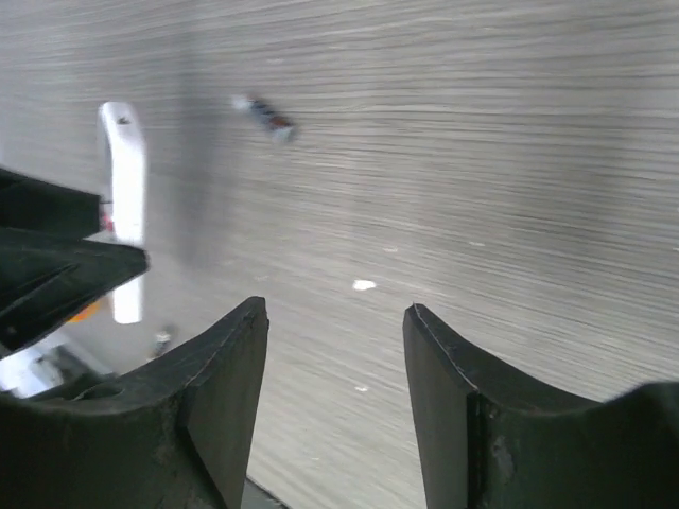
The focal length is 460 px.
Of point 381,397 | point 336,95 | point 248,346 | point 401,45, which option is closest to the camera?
point 248,346

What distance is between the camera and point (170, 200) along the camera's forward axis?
13.71 inches

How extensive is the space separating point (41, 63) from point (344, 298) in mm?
403

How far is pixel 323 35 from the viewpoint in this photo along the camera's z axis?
9.03 inches

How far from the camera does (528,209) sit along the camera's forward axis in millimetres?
184

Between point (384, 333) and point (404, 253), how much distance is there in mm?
47

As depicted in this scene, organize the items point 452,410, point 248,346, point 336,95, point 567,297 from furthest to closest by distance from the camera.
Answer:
point 336,95 > point 567,297 > point 248,346 > point 452,410

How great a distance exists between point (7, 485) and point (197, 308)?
32.8cm

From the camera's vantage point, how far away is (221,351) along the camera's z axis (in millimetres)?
95

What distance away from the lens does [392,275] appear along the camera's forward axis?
0.762 feet

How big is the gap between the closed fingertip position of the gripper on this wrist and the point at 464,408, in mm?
80

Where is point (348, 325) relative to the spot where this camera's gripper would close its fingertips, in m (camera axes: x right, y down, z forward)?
(0.007, 0.022, 0.109)

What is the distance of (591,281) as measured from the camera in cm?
17.4

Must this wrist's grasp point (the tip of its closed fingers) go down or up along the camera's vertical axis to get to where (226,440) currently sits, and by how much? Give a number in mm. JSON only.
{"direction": "down", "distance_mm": 21}

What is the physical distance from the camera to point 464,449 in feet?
0.240

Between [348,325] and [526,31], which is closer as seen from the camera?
[526,31]

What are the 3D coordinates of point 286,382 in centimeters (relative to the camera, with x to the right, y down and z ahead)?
(-3.5, 8.5, 30.4)

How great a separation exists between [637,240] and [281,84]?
0.618 feet

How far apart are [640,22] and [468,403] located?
5.87 inches

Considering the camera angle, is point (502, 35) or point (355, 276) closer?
point (502, 35)

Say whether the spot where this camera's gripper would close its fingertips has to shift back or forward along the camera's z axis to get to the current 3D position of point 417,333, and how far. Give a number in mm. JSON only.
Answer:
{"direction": "back", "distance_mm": 34}

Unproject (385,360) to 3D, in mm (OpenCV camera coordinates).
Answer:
(25, 57, 246)

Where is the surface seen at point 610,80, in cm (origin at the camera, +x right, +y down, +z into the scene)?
(9.4, -6.1, 15.7)

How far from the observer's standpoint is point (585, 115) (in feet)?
0.539

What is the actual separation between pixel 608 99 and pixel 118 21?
342mm

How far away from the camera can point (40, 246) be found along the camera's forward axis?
0.731 ft

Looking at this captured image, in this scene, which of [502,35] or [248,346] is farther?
[502,35]
